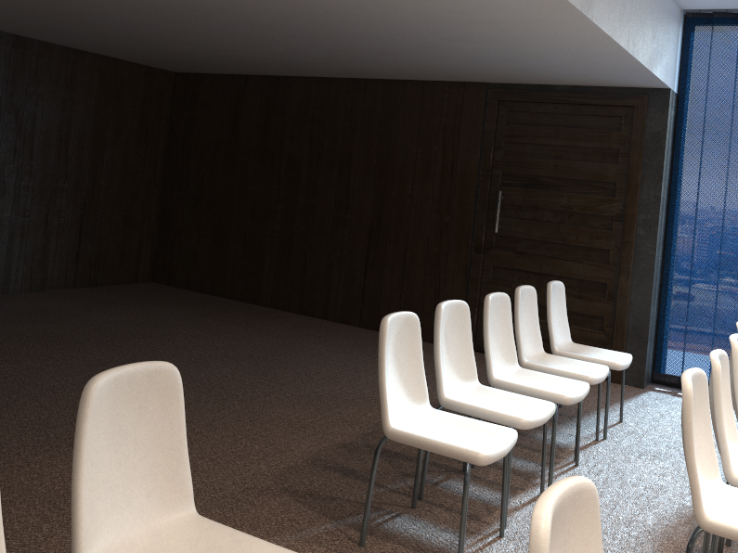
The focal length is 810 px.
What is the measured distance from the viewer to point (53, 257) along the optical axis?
8.17 m

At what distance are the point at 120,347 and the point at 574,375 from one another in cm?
333

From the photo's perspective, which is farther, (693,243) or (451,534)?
(693,243)

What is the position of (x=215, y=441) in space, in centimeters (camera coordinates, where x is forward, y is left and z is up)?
(446, 81, -86)

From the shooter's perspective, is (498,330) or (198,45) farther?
(198,45)

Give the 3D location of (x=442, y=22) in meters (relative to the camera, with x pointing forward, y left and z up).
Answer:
(4.83, -0.45, 1.54)

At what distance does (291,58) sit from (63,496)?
4.58 meters

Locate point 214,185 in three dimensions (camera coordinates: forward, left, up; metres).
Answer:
(8.97, 1.72, 1.01)

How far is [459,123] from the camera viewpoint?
752cm

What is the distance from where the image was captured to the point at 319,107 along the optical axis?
826 cm

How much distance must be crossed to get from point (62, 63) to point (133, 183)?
1.63 metres

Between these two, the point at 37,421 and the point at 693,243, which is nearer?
the point at 37,421

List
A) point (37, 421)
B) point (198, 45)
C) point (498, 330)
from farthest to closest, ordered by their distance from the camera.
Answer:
point (198, 45) → point (498, 330) → point (37, 421)

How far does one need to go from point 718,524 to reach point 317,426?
250 centimetres

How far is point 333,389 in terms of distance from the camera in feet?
19.0

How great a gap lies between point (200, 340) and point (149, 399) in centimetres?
455

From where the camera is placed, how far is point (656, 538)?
393 centimetres

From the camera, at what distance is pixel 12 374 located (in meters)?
5.20

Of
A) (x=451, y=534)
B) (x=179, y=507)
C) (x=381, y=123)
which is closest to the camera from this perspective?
(x=179, y=507)

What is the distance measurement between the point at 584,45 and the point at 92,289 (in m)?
5.69

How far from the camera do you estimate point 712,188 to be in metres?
6.76

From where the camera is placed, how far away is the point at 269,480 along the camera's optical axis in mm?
4028

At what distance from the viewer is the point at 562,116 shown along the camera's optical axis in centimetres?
712
